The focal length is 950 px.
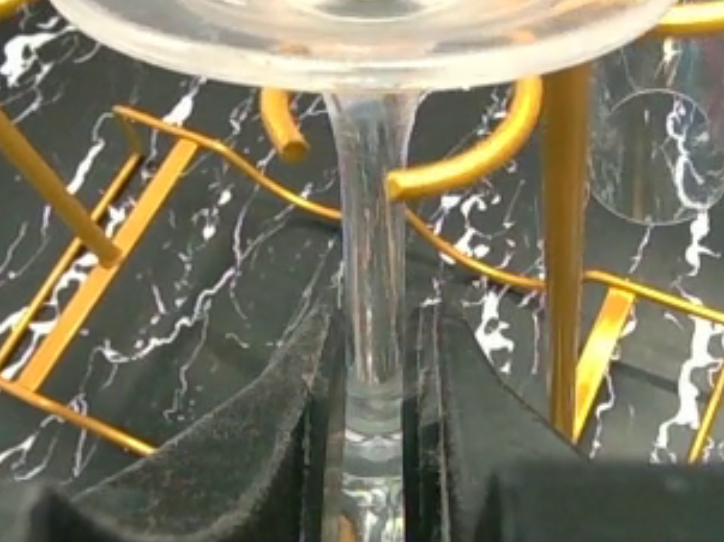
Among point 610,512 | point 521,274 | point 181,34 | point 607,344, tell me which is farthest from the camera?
point 521,274

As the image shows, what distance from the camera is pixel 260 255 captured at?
19.79 inches

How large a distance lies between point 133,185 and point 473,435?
0.473 metres

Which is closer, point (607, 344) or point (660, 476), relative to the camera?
point (660, 476)

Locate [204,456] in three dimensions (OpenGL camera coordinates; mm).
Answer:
(-14, -16, -87)

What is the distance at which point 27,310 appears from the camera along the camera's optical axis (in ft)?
1.683

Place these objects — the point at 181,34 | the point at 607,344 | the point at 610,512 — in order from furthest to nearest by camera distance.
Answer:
the point at 607,344 → the point at 181,34 → the point at 610,512

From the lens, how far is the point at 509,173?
0.493m

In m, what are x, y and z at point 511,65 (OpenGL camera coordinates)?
(0.017, 0.023, -0.103)

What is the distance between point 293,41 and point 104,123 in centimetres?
48.3

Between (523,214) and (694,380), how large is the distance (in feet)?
0.390

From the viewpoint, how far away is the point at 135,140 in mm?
547

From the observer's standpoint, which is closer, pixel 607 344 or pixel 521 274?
pixel 607 344

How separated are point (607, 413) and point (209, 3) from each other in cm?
35.8

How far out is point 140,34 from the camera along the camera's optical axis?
0.102 m

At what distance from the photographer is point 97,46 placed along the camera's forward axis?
59.3 cm

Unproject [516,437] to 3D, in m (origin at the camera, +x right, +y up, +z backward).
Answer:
(0.015, -0.016, -0.090)

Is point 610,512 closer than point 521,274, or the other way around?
point 610,512

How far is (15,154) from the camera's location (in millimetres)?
376

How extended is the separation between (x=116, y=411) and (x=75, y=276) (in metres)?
0.083

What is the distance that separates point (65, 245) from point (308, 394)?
1.494ft

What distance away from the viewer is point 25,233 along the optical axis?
1.771 feet

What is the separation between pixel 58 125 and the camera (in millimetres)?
570
